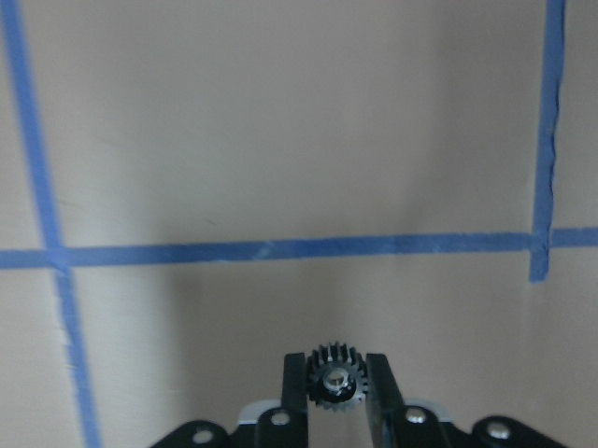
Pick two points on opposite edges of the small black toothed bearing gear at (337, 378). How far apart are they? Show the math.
Real size: about 2.3 cm
Endpoints: (337, 343), (337, 410)
Size in the image = 410 - 343 = 67 px
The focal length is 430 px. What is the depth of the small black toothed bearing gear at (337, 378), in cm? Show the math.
Depth = focal length * real size / size in the image = 430 * 2.3 / 67 = 14.8 cm
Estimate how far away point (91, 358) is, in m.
0.25
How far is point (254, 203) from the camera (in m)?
0.23
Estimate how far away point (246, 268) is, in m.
0.24
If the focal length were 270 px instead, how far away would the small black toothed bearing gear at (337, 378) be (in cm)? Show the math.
Depth = focal length * real size / size in the image = 270 * 2.3 / 67 = 9.3 cm
